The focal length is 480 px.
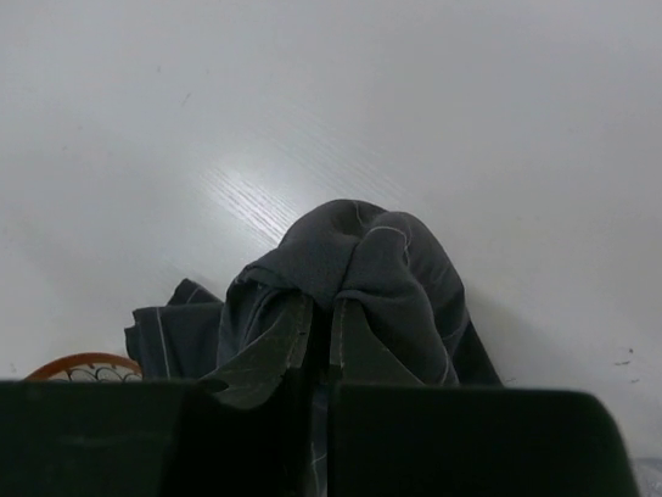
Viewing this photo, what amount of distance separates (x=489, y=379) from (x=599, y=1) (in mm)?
325

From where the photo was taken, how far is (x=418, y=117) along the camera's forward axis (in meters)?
0.402

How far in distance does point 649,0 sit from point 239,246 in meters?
0.400

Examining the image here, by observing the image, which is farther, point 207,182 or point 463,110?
point 207,182

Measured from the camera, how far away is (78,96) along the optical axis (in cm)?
47.8

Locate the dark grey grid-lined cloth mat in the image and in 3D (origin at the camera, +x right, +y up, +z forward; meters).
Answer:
(372, 269), at (0.012, -0.006, 0.134)

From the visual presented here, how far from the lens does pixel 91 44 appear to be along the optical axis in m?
0.484

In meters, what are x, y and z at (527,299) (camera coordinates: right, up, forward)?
(0.151, -0.039, 0.363)

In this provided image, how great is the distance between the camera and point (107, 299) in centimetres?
43.7

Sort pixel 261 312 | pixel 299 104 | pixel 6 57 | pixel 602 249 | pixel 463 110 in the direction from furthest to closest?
pixel 6 57 → pixel 299 104 → pixel 463 110 → pixel 602 249 → pixel 261 312

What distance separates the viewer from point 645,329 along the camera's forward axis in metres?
0.345

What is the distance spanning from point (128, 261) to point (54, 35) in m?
0.261

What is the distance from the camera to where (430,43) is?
409 millimetres

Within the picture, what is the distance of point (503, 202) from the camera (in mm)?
377

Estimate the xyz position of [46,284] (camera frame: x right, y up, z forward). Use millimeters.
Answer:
(-266, -33, 453)

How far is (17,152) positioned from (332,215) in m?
0.465

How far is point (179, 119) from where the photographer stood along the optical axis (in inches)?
17.68

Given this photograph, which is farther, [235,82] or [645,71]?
[235,82]
